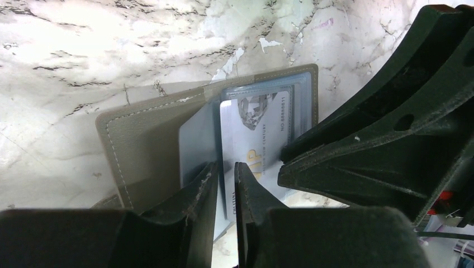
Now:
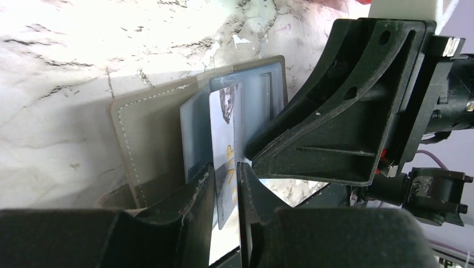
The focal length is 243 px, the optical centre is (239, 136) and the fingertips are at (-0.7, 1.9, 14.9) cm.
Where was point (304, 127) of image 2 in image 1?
[339, 148]
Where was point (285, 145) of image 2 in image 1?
[315, 163]
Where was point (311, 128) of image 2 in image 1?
[346, 152]
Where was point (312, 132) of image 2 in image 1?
[349, 155]
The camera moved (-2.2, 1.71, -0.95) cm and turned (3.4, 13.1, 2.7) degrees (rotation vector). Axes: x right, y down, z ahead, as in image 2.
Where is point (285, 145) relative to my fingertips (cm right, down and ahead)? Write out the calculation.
In image 1: (315, 163)
Lens distortion: small
With the camera's turn undone = (315, 163) rotated by (-3.4, -13.1, -2.7) degrees = (259, 174)
Shift in y = 174 - 145 = 29 px
Pixels from centre = 174 - 136 = 38 px
Depth = (focal length * move down - pixels from centre * move ahead) / shift = (243 * 1.71 - 38 * (-0.95)) / 29 = (415.53 - (-36.1)) / 29 = 451.63 / 29 = 15.6 cm
Right of the camera = (x - centre x) * depth / focal length = (285 - 239) * 15.6 / 243 = 3.0 cm
Down from the camera = (y - centre y) * depth / focal length = (145 - 136) * 15.6 / 243 = 0.6 cm
Offset = (right, down, depth) - fingertips = (3.0, 0.6, 15.6) - (-0.7, 1.9, 14.9) = (3.7, -1.3, 0.7) cm
Would closing now pinch that exact spot? maybe
